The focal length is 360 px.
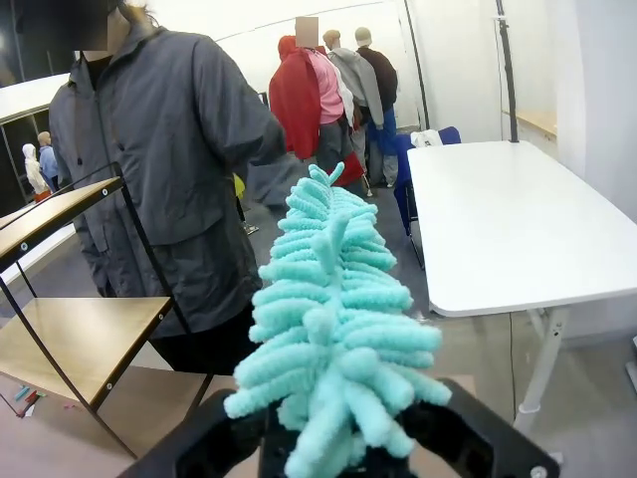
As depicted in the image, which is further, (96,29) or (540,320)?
(540,320)

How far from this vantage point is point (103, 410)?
495 mm

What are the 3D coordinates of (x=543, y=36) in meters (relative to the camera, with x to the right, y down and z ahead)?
(1.857, -1.753, 2.178)

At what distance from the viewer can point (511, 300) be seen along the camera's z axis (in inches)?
21.76

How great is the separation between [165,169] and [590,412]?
5.051 feet

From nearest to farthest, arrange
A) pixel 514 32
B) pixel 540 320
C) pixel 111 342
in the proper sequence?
pixel 111 342 → pixel 540 320 → pixel 514 32

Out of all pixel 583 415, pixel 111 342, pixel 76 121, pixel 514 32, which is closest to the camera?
pixel 111 342

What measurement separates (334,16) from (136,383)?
521.9 cm

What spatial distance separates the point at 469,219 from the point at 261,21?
509.6cm

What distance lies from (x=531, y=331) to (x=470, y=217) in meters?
0.966

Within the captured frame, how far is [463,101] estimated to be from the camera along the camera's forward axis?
314.8 centimetres

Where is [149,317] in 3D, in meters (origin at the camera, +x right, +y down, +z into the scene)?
(-0.226, 0.092, 0.434)

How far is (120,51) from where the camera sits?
51.6 centimetres

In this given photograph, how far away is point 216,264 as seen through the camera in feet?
2.203

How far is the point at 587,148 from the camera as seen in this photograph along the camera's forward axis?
3.388 feet

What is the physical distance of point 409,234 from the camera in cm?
248.8

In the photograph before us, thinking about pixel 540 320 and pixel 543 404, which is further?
pixel 540 320

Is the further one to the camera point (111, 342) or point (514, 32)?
point (514, 32)

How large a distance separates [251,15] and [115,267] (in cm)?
521.4

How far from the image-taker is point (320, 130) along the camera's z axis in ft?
7.494

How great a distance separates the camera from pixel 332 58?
2.816m

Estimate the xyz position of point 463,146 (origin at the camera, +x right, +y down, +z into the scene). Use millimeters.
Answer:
(627, -442, 1442)

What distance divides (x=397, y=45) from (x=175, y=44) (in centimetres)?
480.2
